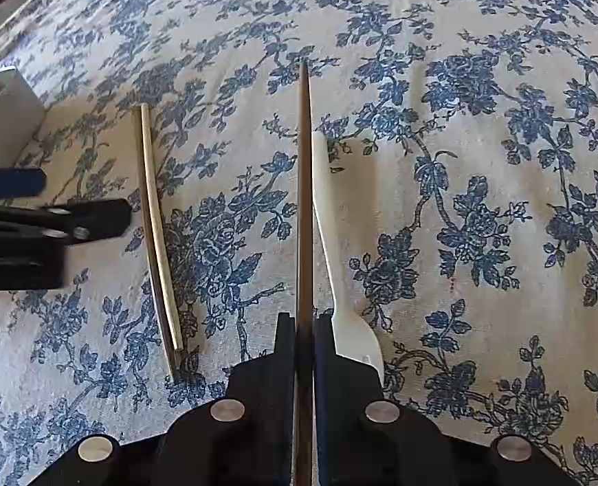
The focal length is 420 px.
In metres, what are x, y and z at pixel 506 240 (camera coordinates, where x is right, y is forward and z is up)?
(0.095, 0.177, 0.000)

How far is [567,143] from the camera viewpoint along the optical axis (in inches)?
7.70

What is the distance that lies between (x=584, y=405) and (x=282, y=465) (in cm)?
13.5

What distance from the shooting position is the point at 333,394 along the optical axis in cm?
8.8

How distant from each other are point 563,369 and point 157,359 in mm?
177

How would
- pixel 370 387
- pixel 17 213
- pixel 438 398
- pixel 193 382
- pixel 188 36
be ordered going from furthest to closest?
1. pixel 188 36
2. pixel 193 382
3. pixel 438 398
4. pixel 17 213
5. pixel 370 387

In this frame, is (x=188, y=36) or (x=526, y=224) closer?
(x=526, y=224)

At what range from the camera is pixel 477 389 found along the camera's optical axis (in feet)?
0.486

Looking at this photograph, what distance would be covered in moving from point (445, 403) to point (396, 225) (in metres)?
0.084

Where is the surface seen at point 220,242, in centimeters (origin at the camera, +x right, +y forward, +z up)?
(-4.0, 21.1, 0.0)

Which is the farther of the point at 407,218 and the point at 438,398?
the point at 407,218

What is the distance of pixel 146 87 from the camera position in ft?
1.003

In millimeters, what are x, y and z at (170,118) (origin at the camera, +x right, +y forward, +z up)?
(-89, 275, 85)

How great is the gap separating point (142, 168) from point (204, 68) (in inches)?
4.08

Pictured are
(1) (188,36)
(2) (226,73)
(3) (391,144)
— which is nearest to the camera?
(3) (391,144)

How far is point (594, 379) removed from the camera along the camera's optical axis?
136 mm

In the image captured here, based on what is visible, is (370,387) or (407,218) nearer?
(370,387)

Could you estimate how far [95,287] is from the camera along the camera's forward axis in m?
0.214

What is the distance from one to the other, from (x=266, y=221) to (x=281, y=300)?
1.74 inches

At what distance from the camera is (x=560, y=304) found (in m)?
0.156

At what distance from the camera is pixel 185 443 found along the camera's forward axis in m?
0.068

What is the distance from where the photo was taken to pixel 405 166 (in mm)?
211

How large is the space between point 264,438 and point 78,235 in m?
0.128
